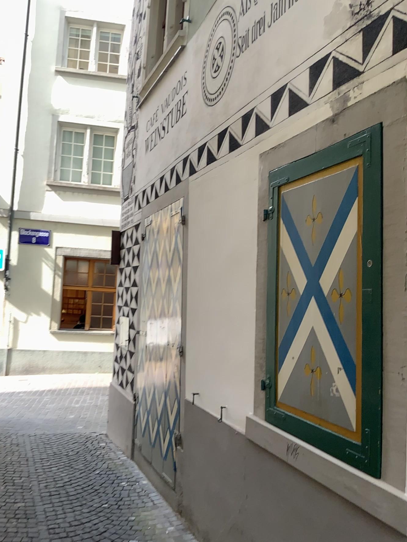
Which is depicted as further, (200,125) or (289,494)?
(200,125)

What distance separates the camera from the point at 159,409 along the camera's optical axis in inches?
190

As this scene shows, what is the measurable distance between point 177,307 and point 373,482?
277 centimetres

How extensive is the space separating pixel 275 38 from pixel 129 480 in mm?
4089

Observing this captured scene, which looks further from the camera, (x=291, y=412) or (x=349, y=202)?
(x=291, y=412)

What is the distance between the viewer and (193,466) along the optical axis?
3998mm

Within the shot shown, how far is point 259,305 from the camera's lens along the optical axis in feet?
10.1

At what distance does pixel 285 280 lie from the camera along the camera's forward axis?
9.31ft

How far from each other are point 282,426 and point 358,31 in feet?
6.81

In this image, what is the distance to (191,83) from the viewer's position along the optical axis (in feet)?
14.8

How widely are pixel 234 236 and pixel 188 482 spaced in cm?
213

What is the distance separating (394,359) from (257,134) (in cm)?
179

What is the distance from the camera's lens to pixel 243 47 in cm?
344

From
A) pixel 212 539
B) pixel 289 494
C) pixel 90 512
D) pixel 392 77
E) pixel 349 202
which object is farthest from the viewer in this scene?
pixel 90 512

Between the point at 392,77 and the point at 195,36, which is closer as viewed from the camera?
the point at 392,77

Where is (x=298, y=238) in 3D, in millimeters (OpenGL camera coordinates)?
(528, 178, -2703)

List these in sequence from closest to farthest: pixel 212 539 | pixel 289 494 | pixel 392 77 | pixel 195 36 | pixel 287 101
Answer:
pixel 392 77 → pixel 289 494 → pixel 287 101 → pixel 212 539 → pixel 195 36

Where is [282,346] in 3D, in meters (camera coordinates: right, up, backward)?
(0.46, -0.44, -2.82)

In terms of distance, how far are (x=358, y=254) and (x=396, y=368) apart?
54 centimetres

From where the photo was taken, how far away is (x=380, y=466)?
6.70 feet

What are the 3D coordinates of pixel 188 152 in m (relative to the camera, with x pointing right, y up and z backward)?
(-0.13, 1.08, -4.41)

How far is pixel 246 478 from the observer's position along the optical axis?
3108 millimetres

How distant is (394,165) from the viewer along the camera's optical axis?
2.03m
